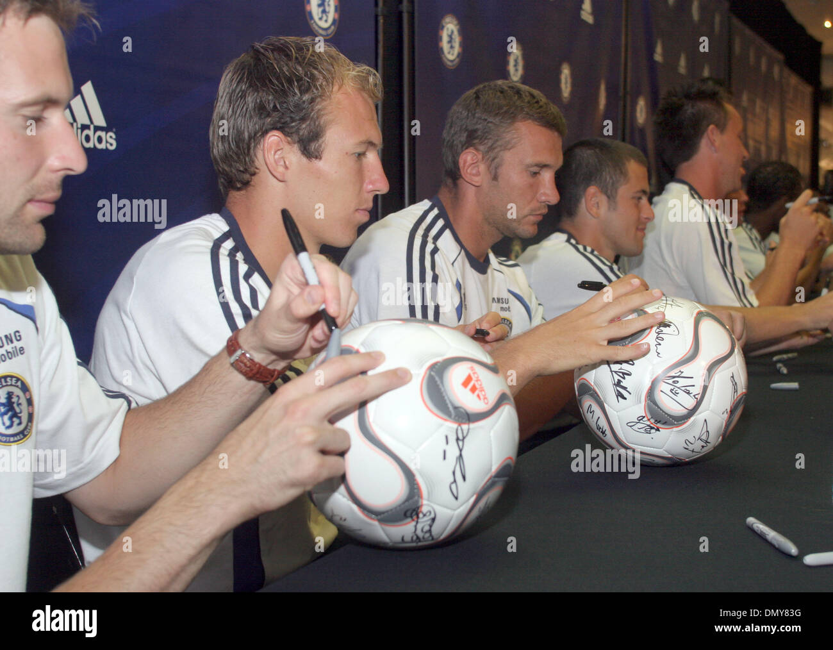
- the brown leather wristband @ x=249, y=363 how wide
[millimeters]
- 20 millimeters.
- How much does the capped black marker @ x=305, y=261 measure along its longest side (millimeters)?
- 128 millimeters.
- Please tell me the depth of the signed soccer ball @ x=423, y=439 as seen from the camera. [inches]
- 42 inches.
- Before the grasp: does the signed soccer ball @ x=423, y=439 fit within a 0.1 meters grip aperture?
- Nope.
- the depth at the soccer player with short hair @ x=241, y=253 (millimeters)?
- 1430 millimeters.
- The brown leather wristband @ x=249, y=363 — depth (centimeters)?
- 119 centimeters.
